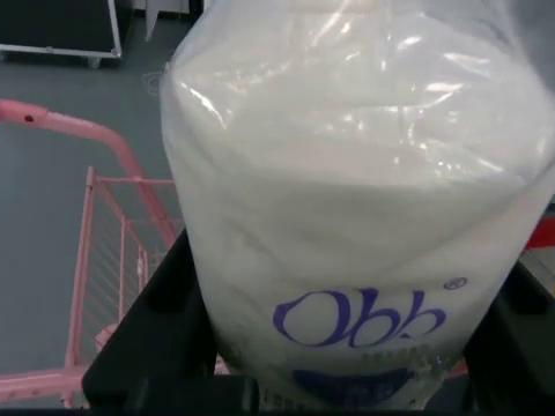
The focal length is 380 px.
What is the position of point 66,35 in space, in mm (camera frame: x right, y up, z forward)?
(-1178, 968, 2206)

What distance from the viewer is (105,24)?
7.406 feet

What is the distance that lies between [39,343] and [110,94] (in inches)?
59.53

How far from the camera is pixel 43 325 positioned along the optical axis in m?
1.304

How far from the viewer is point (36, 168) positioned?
5.757 ft

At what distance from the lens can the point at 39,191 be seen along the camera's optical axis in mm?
1665

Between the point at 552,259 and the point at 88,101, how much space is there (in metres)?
2.295

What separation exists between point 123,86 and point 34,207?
1.049m

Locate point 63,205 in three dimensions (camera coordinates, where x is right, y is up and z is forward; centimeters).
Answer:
(-89.2, 1.1, 163.9)

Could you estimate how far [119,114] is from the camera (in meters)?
2.154

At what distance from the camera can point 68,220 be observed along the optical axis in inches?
62.78

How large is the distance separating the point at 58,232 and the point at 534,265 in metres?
1.613

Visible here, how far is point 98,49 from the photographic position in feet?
7.640

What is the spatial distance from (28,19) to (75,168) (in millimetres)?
956

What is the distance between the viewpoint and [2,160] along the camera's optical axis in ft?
5.755

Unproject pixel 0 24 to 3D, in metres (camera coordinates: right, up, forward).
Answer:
(-1.451, 0.963, 2.098)

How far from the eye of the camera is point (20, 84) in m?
2.205
